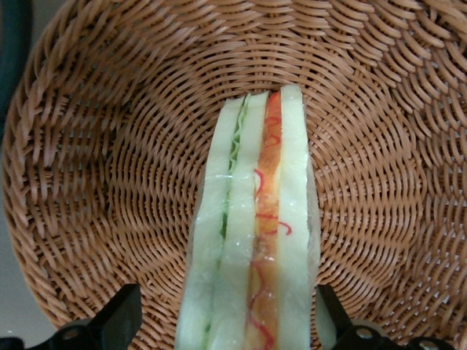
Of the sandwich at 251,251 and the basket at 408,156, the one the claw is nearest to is the sandwich.
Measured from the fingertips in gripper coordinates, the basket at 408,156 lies 0.111 m right, 0.069 m up and 0.040 m forward.
